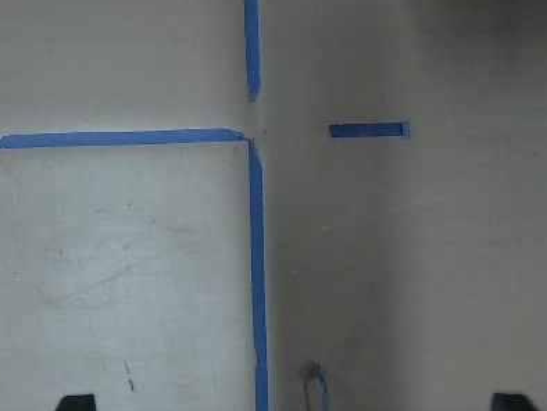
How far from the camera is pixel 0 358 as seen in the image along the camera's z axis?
50.1cm

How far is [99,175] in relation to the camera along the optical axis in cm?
48.1

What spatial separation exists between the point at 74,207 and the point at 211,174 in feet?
0.353

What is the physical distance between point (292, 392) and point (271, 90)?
236mm

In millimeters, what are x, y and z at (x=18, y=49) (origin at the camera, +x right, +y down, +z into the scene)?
(-188, -115, 463)

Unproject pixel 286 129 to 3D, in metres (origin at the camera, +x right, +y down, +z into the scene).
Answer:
(0.010, -0.057, 0.482)

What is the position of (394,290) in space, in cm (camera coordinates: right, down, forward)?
(9.4, 6.6, 50.7)

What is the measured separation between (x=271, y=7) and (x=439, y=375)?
12.32 inches

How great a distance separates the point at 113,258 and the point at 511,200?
308 mm

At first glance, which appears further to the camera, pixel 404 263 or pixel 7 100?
pixel 404 263

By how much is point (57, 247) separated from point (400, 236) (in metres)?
0.263

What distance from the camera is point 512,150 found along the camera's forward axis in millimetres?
493

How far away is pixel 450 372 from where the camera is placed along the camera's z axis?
52.0cm

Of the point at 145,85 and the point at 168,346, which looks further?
the point at 168,346

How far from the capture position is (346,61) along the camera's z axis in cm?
47.6

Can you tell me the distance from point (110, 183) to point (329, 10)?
0.685 feet

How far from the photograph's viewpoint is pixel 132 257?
0.493m

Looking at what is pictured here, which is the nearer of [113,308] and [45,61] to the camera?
[45,61]

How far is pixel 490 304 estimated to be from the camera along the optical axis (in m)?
0.512

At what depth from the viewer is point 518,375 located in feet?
1.716

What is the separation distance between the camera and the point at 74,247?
490 millimetres
